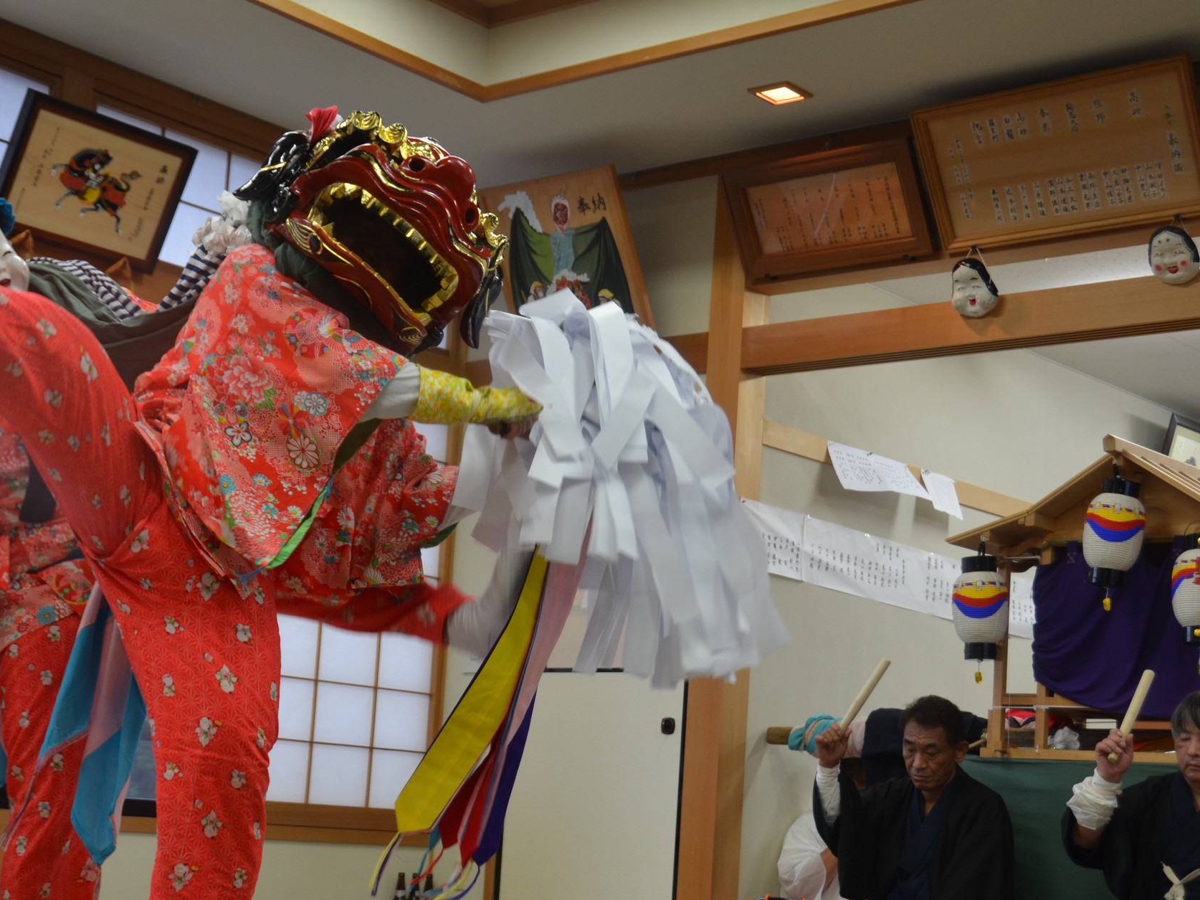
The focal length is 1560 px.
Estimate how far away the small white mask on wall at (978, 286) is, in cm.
480.5
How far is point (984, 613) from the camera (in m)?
4.828
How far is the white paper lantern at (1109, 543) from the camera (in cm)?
455.5
